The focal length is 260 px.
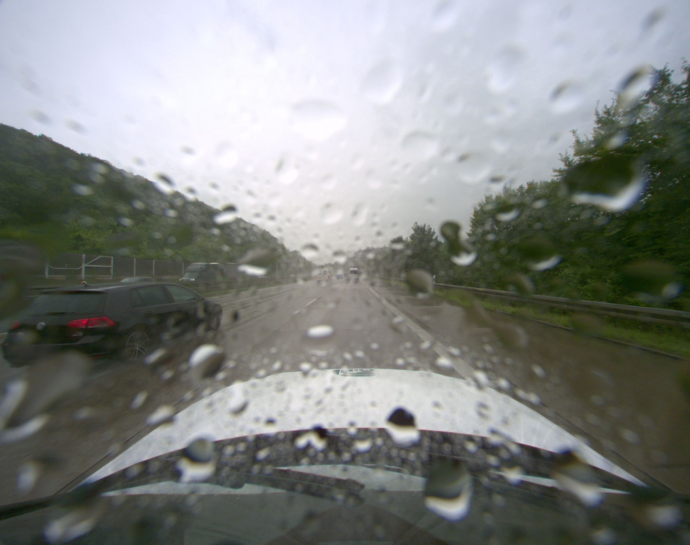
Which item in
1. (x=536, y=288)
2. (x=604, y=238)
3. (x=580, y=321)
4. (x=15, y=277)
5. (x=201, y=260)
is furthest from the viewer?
(x=201, y=260)

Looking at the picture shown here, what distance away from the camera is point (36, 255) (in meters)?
29.6

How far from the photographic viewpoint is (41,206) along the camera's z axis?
209ft

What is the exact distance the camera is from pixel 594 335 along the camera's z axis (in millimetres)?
5791

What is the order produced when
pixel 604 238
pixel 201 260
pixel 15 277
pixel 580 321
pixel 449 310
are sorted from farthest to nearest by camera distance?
pixel 201 260 → pixel 15 277 → pixel 604 238 → pixel 449 310 → pixel 580 321

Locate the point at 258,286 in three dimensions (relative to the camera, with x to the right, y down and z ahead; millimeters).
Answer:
(-10387, 1770, 29221)

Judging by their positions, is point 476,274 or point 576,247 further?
point 476,274

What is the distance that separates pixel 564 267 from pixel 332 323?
38.5 ft

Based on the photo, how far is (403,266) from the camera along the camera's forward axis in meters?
48.8

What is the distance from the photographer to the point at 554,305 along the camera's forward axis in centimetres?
764

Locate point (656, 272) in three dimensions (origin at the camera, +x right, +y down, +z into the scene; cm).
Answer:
(952, 5, 801)

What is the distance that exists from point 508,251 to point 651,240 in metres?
7.27

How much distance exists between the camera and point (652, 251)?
27.7ft

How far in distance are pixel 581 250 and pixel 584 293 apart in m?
2.74

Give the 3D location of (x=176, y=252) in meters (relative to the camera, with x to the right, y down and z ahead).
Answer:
(-35.77, -3.79, 53.38)

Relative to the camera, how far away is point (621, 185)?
31.6 ft

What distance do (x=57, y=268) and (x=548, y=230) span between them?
162 feet

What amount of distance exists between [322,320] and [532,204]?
12.9 meters

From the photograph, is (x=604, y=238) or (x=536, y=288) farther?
(x=536, y=288)

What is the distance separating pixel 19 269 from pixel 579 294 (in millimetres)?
48265

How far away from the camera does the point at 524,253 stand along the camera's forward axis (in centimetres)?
1494

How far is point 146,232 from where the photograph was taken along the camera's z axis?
2223 inches
